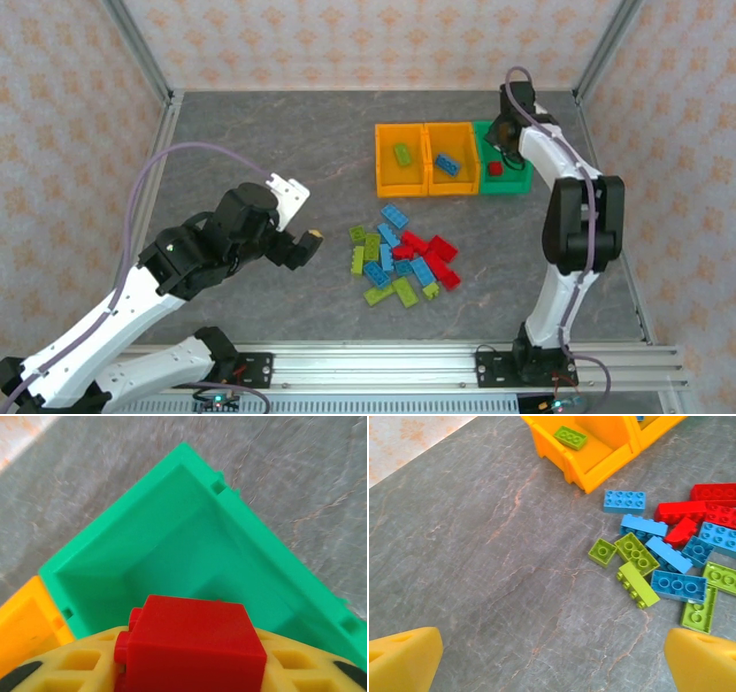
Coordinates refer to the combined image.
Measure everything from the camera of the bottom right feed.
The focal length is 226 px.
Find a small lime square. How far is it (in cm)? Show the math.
Position in the image: (602, 552)
Edge pixels: (596, 562), (609, 542)
Size in pixels = √((609 − 596)² + (562 − 542)²) = 24 px
Actual size ≈ 3.6 cm
Depth = focal length × actual size / size in pixels = 226 × 3.6 / 24 = 33.9 cm
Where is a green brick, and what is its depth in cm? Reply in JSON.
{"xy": [570, 437], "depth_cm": 44.6}
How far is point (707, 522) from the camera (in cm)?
32.8
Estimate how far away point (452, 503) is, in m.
0.456
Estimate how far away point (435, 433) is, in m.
0.537
